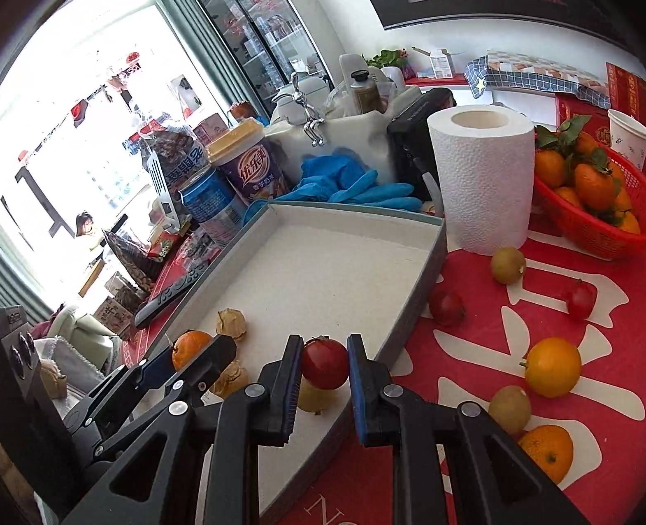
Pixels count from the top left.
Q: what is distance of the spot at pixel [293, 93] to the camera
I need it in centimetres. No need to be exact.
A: 22 cm
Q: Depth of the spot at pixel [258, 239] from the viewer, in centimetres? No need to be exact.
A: 29 cm
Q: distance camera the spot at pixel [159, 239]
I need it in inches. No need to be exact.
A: 17 in
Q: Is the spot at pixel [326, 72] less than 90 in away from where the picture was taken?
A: yes
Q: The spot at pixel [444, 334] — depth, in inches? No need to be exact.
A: 6 in
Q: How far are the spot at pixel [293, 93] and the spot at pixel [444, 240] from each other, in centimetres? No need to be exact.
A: 20 cm
